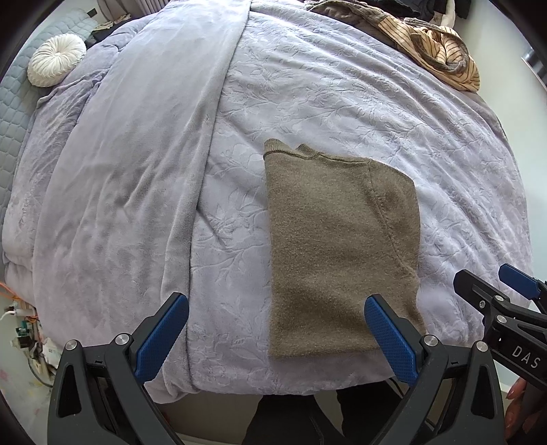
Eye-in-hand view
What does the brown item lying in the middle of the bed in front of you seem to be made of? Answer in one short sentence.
It seems to be made of soft fabric.
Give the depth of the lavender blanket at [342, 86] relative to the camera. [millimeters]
346
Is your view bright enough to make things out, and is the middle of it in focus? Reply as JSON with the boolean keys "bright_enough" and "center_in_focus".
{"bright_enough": true, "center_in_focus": true}
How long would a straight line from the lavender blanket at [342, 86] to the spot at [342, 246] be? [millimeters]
342
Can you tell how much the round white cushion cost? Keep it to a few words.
No, I can't tell its price.
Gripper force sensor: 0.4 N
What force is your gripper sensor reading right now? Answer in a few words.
It reads 0.4 N.
